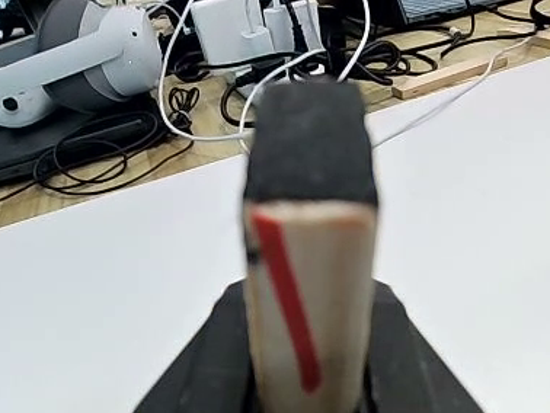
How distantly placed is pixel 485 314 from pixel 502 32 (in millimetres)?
547

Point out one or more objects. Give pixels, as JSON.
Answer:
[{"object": "slanted red stroke", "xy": [288, 300]}]

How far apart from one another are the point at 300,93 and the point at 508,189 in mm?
288

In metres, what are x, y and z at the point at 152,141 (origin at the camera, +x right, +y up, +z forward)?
(-0.132, 0.068, 0.507)

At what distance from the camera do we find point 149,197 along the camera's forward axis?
40.2 centimetres

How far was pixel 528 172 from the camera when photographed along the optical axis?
316mm

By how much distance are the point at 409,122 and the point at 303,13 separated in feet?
0.656

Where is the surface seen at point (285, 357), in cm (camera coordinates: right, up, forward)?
(0.1, -1.9, 5.5)

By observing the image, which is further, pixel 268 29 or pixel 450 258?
pixel 268 29

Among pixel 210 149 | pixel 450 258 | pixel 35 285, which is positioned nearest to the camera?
pixel 450 258

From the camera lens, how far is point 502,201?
0.956 ft

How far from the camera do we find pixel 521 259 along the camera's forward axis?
9.40 inches

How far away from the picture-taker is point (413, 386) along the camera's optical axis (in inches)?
2.27

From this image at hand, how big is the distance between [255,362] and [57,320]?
267 millimetres

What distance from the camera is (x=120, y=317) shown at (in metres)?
0.273

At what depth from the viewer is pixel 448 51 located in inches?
23.75

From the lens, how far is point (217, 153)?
465 mm
